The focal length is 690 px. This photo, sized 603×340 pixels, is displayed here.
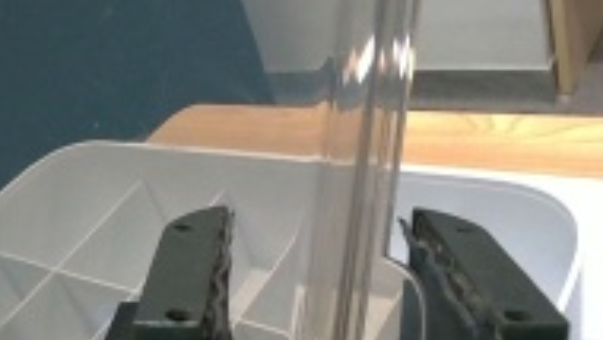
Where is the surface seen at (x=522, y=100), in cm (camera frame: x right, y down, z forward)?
(46.5, -14.5, 150.5)

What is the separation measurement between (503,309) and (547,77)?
153.1 centimetres

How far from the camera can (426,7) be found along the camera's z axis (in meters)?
1.519

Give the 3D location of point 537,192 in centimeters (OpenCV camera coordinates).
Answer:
(8.6, 0.9, 25.7)

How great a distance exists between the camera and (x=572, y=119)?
44.7 cm

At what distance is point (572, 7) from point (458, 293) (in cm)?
149.4

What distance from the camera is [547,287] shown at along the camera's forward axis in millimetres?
279

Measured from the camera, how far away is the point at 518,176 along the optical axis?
397 millimetres

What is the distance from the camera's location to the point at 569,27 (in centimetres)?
144.2

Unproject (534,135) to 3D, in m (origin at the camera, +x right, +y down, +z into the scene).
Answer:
(0.146, -0.021, 0.446)

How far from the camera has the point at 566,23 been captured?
1419 mm

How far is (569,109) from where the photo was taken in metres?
1.438

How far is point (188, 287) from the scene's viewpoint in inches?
3.08

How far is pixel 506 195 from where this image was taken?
0.880 feet
